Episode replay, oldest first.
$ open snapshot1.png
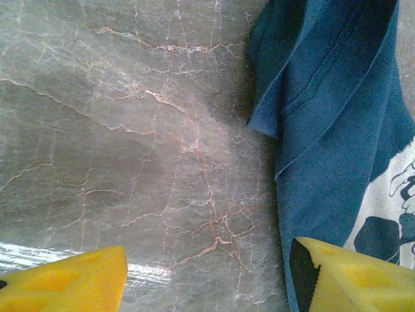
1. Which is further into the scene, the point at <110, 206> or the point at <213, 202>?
The point at <213, 202>
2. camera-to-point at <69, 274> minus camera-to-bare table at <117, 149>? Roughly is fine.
-54mm
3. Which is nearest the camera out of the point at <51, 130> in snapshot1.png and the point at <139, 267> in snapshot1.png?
The point at <51, 130> in snapshot1.png
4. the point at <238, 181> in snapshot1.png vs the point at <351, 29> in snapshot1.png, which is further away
The point at <238, 181> in snapshot1.png
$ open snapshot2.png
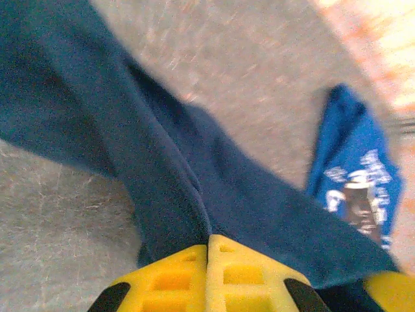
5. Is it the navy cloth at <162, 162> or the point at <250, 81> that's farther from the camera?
The point at <250, 81>
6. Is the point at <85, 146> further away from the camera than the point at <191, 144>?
No
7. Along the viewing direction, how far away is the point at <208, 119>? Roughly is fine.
242mm
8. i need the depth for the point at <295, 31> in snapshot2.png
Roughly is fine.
343mm
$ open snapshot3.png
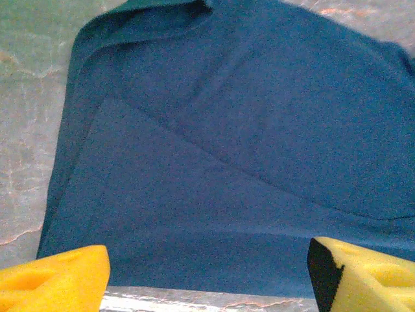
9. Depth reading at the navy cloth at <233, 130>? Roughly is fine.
244mm
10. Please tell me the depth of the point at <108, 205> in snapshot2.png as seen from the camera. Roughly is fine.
190mm
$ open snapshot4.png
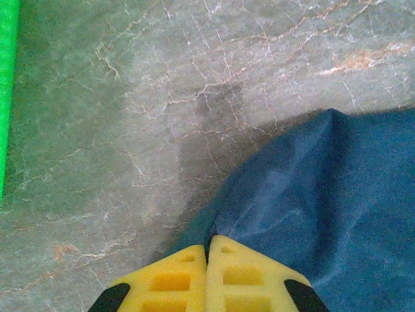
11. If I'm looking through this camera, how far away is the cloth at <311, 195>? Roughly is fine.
171mm
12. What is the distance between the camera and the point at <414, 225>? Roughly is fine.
167mm
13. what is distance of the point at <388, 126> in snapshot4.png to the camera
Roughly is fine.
154mm
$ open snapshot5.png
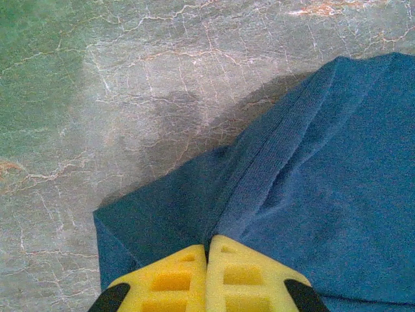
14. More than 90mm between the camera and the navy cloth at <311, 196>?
Yes
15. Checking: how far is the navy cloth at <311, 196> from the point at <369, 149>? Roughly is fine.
56mm
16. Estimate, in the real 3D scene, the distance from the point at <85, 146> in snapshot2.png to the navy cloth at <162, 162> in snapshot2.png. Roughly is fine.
65mm
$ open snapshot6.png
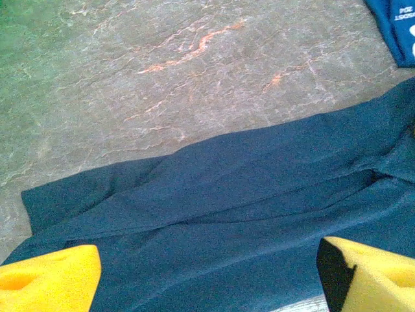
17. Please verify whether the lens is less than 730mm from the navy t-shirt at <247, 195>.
Yes
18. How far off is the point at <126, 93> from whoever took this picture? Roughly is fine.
315mm
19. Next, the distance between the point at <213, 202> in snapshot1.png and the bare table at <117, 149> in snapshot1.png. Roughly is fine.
67mm
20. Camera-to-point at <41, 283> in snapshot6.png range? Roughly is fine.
65mm
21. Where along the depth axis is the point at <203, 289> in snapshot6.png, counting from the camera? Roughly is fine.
261mm
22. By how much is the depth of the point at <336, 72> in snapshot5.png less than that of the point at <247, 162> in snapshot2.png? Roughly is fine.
78mm
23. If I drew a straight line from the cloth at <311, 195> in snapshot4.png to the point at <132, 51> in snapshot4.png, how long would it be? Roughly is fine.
149mm
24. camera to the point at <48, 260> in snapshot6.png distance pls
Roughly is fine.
77mm
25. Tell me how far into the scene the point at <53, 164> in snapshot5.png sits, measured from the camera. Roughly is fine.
172mm
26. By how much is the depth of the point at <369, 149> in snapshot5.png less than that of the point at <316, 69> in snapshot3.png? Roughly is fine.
87mm
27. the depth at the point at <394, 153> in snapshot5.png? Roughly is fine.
189mm
